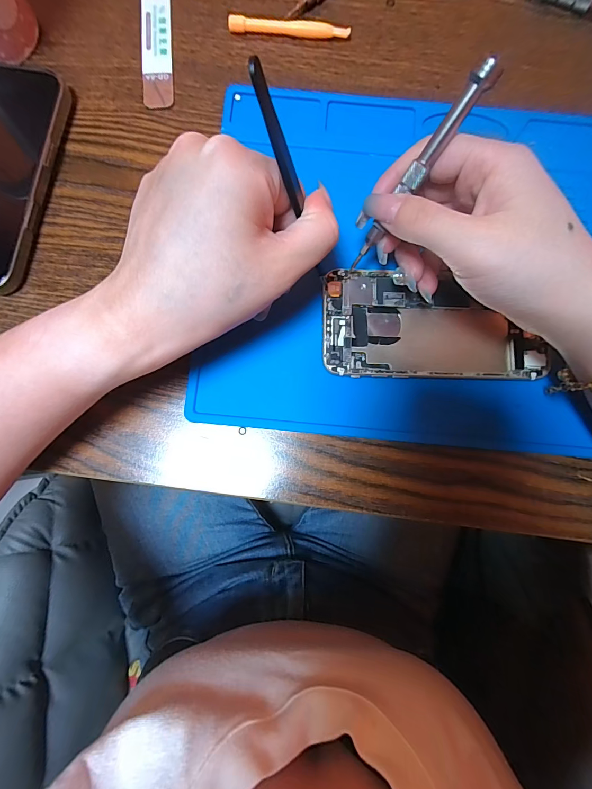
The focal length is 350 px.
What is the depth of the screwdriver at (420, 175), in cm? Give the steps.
Edges: (497, 57), (352, 264)
Real size parallel to the image plane ≈ 12.9 cm
Apparent size = √((497 − 352)² + (264 − 57)²) = 253 px
Distance = focal length × real size ÷ apparent size = 350 × 12.9 ÷ 253 = 17.8 cm
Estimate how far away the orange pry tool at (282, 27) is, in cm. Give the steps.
Edges: (227, 23), (351, 33)
Real size parallel to the image plane ≈ 8.6 cm
Apparent size = √((351 − 227)² + (33 − 23)²) = 124 px
Distance = focal length × real size ÷ apparent size = 350 × 8.6 ÷ 124 = 24.3 cm
